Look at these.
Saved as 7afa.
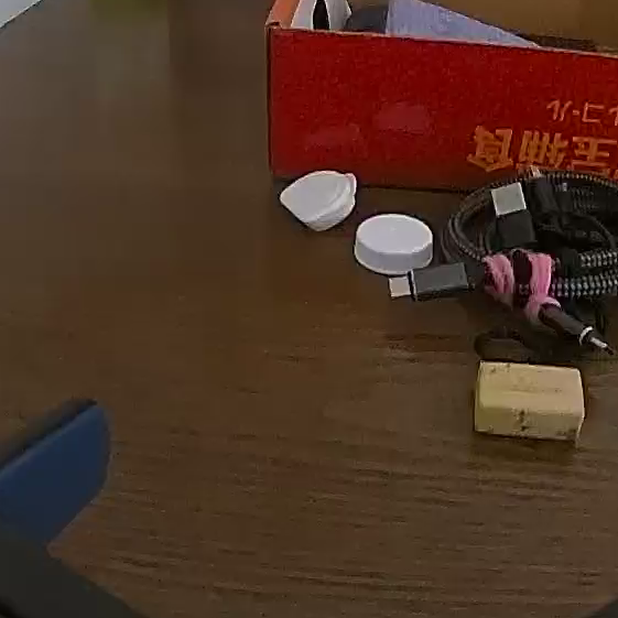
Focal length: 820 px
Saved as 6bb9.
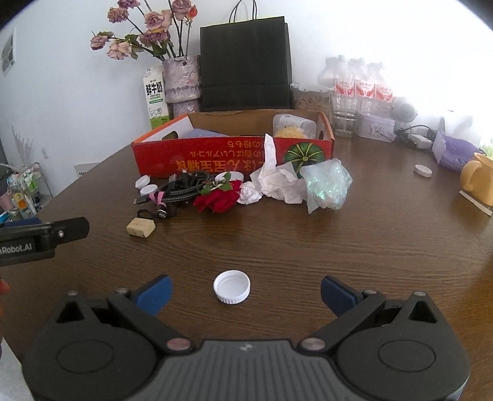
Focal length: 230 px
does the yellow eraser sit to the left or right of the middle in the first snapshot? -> right
